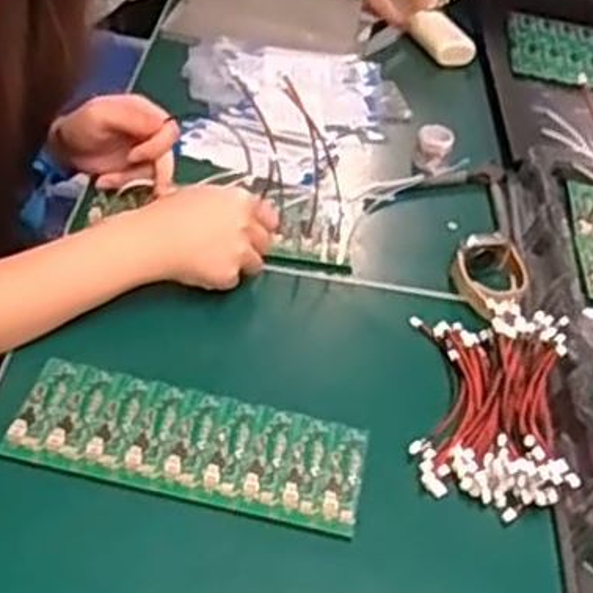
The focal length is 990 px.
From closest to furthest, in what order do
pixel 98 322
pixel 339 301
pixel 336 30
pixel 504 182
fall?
1. pixel 98 322
2. pixel 339 301
3. pixel 504 182
4. pixel 336 30

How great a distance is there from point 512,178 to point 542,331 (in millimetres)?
250

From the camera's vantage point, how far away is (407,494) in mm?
555

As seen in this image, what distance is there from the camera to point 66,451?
0.53 meters

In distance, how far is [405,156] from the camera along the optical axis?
2.945 ft

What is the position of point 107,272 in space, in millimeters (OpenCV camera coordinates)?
(-119, -15, 622)

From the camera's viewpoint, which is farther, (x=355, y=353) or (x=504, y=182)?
(x=504, y=182)

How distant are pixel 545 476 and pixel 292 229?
0.28 metres

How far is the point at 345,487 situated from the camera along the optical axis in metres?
0.54

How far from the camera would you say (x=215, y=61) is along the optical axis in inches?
36.25

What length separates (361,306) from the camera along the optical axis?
0.70 m

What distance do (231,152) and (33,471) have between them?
398 mm

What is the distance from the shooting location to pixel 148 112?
72.2cm

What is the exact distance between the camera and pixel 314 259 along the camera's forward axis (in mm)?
727

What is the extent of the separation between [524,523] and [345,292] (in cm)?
22.5

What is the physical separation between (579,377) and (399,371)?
0.11m

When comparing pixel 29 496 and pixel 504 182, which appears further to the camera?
pixel 504 182

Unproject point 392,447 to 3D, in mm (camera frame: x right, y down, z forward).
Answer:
(57, 90, 581)

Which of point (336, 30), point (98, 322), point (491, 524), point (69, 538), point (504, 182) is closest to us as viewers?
point (69, 538)

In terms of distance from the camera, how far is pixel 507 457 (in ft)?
1.82

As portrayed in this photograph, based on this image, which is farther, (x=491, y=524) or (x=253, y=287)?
(x=253, y=287)

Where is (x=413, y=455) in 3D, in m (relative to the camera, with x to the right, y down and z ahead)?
(0.068, 0.093, 0.573)

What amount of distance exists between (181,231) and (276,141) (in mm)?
223
